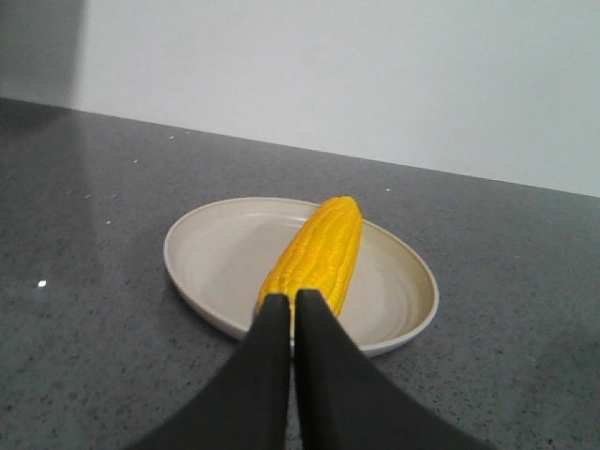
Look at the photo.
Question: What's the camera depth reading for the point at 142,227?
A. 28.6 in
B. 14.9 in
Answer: B

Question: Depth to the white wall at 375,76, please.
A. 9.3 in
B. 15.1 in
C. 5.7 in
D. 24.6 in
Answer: D

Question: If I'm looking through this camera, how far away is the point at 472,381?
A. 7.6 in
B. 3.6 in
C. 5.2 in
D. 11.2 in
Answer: D

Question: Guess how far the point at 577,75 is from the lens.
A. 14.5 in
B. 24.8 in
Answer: B

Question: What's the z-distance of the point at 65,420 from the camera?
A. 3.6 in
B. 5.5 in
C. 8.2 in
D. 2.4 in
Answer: C

